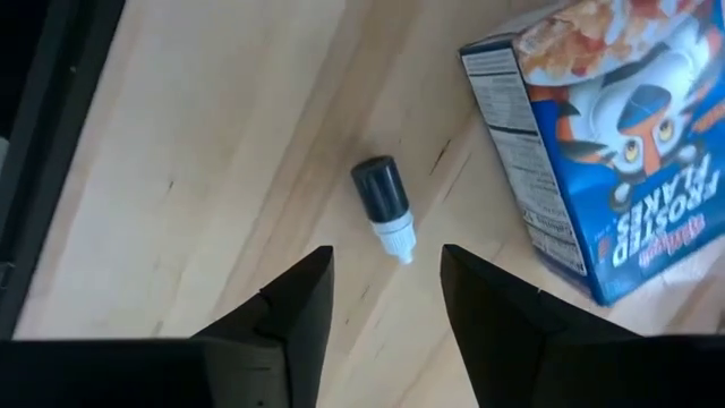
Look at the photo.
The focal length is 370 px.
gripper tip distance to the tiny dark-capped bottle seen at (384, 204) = 4.4 centimetres.
